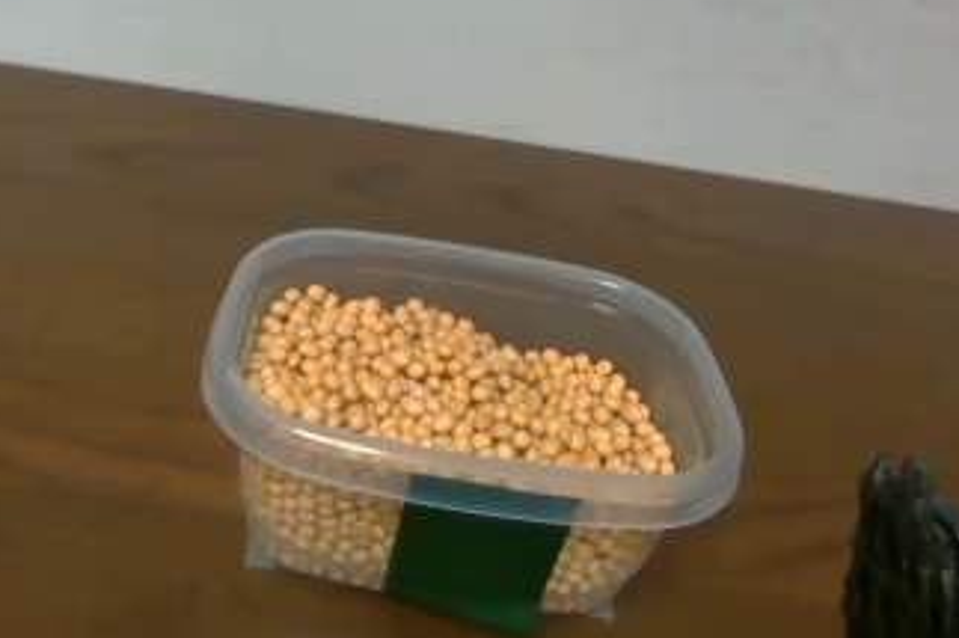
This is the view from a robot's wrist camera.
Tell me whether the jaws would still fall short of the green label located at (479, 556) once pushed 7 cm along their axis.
Yes

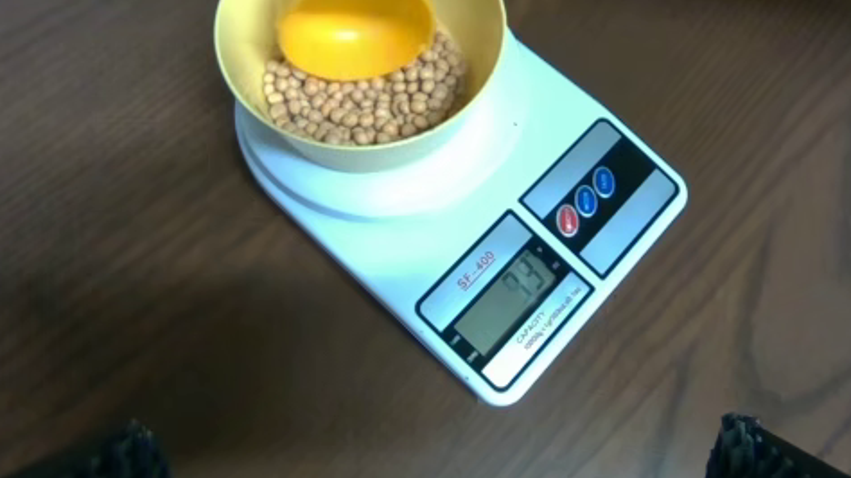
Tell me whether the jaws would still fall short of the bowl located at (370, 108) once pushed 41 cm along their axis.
No

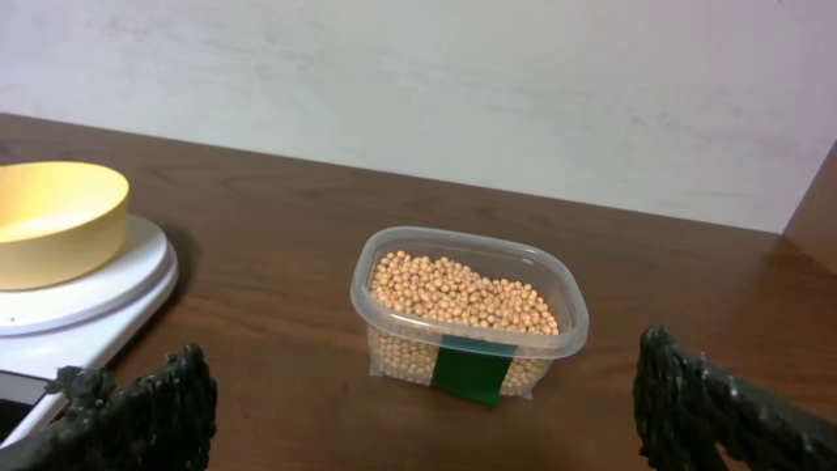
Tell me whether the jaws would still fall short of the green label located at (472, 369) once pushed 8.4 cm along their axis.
Yes

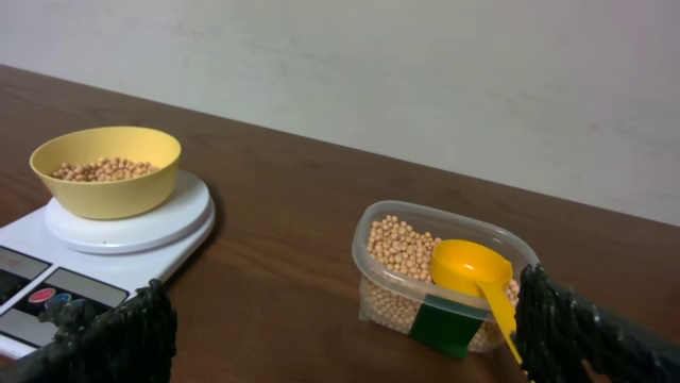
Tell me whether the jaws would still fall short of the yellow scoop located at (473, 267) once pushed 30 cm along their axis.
No

